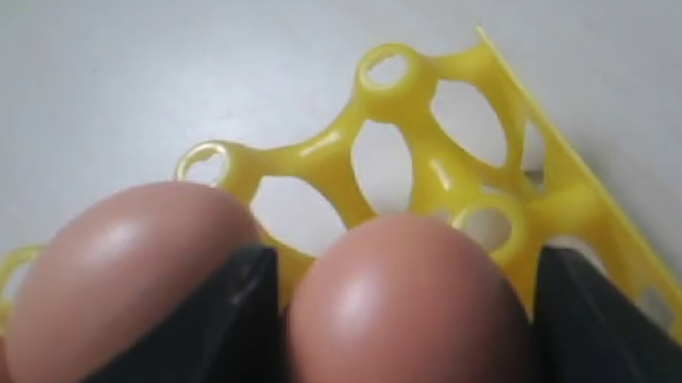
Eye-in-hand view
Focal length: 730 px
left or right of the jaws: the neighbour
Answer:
Looks like left.
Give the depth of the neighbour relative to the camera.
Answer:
Roughly 13.2 centimetres.
